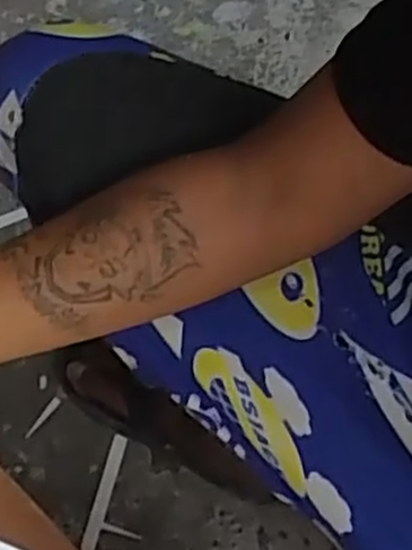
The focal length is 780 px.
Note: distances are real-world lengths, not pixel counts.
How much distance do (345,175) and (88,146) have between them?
0.147m

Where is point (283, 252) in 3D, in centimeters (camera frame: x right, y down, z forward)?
(4.2, -1.3, 42.0)

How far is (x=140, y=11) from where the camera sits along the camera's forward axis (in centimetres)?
106.1

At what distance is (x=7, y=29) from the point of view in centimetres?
103.3

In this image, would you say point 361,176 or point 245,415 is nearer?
point 361,176

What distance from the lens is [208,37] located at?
1051 millimetres

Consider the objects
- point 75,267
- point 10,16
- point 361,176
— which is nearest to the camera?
point 361,176

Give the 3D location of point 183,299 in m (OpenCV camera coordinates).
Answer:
(-0.012, 0.013, 0.427)

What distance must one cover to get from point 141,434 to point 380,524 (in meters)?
0.380

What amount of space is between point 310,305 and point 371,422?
7.2 cm

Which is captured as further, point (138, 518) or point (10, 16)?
point (10, 16)

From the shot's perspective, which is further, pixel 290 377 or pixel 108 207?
pixel 290 377

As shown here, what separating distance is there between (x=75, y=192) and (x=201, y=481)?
45.6cm

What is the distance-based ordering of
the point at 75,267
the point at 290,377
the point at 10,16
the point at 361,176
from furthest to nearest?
the point at 10,16, the point at 290,377, the point at 75,267, the point at 361,176

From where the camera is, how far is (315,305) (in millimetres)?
461

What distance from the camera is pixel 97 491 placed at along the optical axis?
807 millimetres

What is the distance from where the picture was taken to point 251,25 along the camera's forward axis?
1.065 m

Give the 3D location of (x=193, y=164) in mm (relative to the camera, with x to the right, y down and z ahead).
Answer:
(-7, -59, 413)

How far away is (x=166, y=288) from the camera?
1.363 feet

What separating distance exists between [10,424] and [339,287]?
471mm

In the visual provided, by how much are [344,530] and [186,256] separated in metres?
0.175

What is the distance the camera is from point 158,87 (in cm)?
44.7

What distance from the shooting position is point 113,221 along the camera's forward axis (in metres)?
0.407
